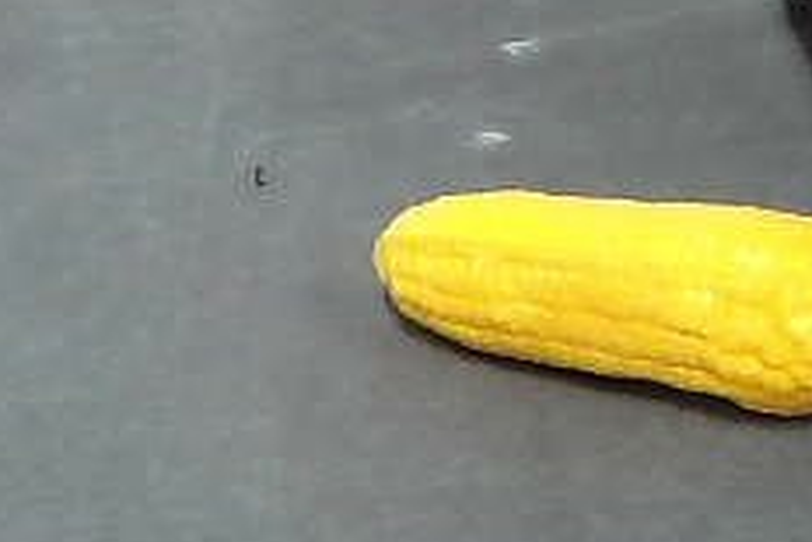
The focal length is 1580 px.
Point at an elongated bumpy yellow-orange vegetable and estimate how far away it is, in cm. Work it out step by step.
Pixel: (743, 305)
Endpoints: (621, 377), (650, 204)
Size in the image = √((650 - 621)² + (377 - 204)²) = 175 px
True size ≈ 4.1 cm
Depth = focal length · true size / size in the image = 1580 · 4.1 / 175 = 37.0 cm
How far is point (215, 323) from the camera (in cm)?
42.8
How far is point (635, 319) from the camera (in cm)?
36.2
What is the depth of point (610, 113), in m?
0.521
